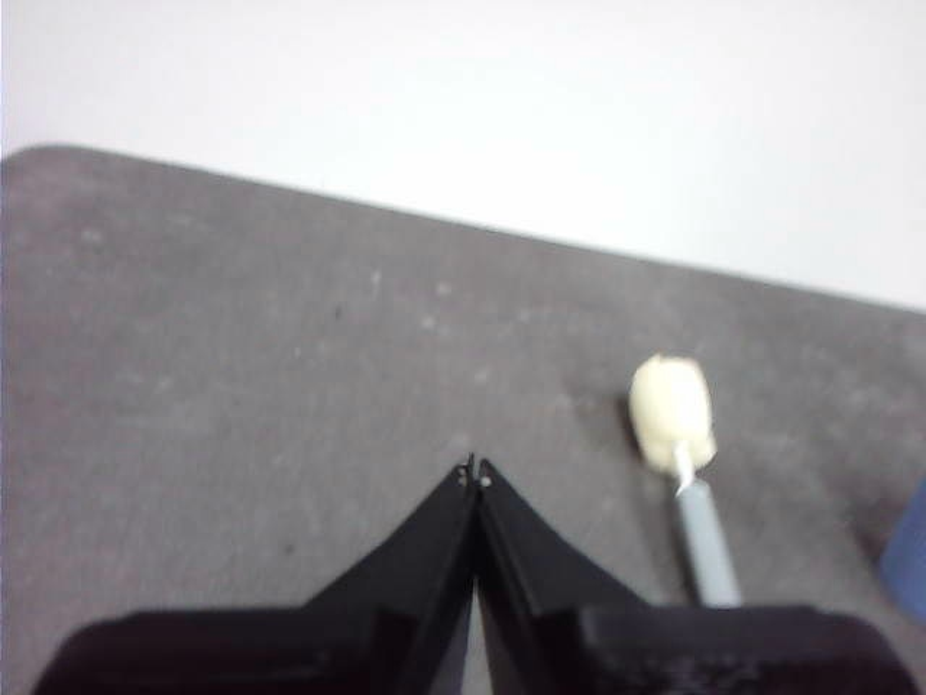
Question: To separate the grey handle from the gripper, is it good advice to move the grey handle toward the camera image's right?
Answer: yes

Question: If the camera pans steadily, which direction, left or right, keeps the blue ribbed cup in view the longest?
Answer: right

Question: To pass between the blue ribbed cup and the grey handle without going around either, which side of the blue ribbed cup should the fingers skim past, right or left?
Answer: left

